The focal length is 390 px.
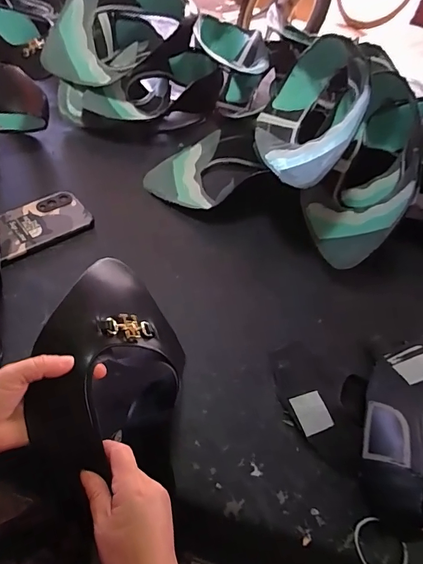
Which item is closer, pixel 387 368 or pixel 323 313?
pixel 387 368

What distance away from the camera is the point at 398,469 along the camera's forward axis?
370 mm

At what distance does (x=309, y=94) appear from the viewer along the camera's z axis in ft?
2.33

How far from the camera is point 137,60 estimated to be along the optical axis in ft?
2.50

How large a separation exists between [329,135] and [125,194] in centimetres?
28.9

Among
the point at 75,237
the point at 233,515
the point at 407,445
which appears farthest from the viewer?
the point at 75,237

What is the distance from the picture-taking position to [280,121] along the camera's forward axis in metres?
0.68

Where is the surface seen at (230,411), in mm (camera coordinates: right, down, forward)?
(16, 148, 421)

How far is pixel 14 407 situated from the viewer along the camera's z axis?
277 millimetres

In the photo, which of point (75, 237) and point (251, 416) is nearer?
point (251, 416)

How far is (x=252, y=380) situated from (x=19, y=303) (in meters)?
0.29

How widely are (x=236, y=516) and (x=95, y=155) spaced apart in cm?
57.6

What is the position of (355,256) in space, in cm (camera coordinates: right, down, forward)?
(18.0, -2.0, 57.8)

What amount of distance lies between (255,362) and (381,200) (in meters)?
0.28

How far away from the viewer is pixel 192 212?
2.006ft

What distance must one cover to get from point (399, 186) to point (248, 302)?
0.23 metres

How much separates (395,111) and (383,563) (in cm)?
61.3

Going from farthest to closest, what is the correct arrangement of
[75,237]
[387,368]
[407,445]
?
[75,237], [387,368], [407,445]

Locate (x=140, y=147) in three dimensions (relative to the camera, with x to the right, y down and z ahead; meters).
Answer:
(-0.132, -0.213, 0.714)

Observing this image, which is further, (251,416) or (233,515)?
(251,416)

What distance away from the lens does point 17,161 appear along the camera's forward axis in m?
0.62

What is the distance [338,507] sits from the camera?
37.5 centimetres

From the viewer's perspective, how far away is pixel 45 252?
507mm
